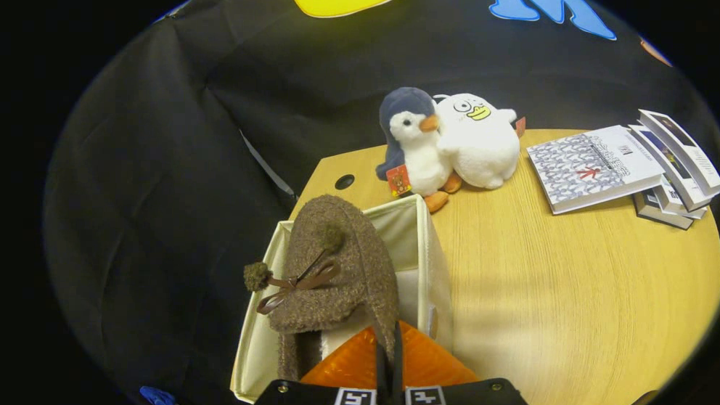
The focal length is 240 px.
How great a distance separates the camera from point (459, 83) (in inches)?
17.63

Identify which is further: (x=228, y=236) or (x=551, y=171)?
(x=228, y=236)

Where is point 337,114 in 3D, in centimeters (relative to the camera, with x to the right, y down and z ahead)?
(-7.1, -29.2, 64.3)

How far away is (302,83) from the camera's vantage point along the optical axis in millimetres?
578

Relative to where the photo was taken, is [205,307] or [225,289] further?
[225,289]

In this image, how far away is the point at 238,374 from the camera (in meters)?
0.15

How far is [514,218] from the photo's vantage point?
32.6 centimetres

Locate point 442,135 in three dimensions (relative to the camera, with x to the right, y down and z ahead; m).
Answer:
(0.127, -0.127, 0.352)

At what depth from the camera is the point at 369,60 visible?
476mm

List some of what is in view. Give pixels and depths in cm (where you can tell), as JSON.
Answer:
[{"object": "white plush duck", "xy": [480, 144], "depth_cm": 33.1}, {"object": "open cream storage box", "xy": [430, 253], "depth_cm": 19.2}, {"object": "wooden table", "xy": [571, 288], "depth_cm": 20.7}, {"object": "plush penguin", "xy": [412, 146], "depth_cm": 36.0}, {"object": "brown fuzzy shoe", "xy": [336, 267]}]

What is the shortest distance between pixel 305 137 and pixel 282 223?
1.803 feet

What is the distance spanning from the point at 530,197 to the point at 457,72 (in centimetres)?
35.0

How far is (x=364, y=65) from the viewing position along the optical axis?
19.32 inches

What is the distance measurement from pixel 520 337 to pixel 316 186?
2.063ft

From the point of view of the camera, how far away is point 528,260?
0.893 feet

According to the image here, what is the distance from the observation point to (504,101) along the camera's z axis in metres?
0.44

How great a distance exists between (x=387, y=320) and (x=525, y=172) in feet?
1.38

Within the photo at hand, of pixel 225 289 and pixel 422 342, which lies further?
pixel 225 289
